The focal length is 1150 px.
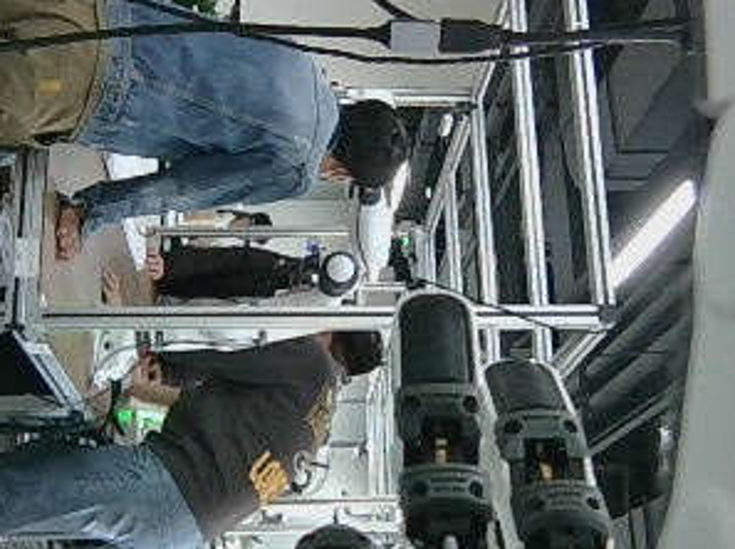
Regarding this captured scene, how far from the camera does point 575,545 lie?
7.97 inches

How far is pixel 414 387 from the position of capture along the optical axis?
22.5 cm

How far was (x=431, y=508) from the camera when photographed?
0.20 m

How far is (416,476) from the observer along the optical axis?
20.4 centimetres

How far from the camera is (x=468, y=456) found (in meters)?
0.21

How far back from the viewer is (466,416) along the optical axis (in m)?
0.21

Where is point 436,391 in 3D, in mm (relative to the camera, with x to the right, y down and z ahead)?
(13, 22, 218)

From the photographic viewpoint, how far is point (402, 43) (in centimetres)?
56.5

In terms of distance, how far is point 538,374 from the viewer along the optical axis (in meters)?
0.25

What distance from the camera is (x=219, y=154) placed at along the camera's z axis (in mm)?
2386
